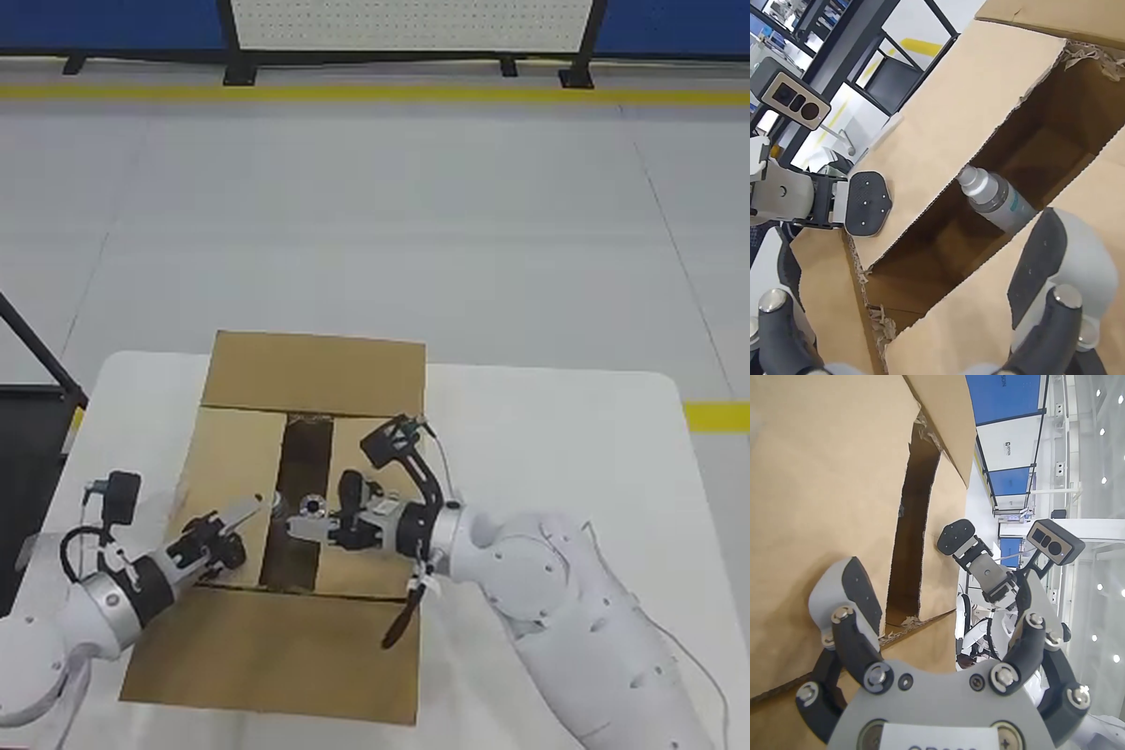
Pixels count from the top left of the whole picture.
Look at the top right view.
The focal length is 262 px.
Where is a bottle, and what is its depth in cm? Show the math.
Pixel: (996, 198)
Endpoints: (978, 213), (1009, 182)
Size in pixels = sqrt((1009 - 978)^2 + (213 - 182)^2) = 44 px
Real size ≈ 3.8 cm
Distance from the camera = focal length * real size / size in pixels = 262 * 3.8 / 44 = 22.6 cm
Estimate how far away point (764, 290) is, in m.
0.085
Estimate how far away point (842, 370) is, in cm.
6.2
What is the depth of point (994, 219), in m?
0.237
